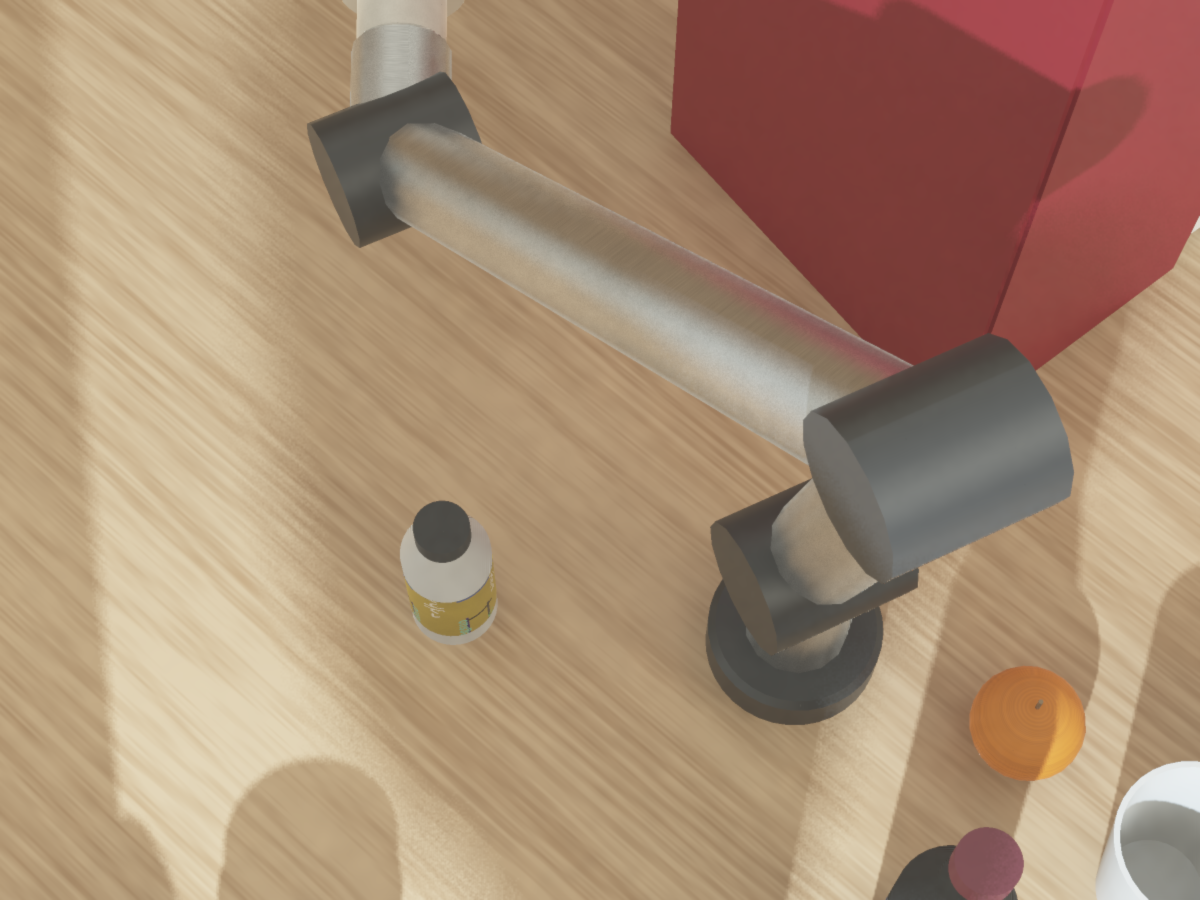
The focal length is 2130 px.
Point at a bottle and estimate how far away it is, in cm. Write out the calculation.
Location: (449, 574)
Endpoints: (405, 581), (492, 564)
Size in pixels = sqrt((492 - 405)**2 + (581 - 564)**2) = 89 px
Physical size ~ 4.7 cm
Distance from the camera = focal length * physical size / size in pixels = 2130 * 4.7 / 89 = 112.5 cm
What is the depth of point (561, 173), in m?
1.331
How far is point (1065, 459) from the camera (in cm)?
82.0
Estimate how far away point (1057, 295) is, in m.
1.174
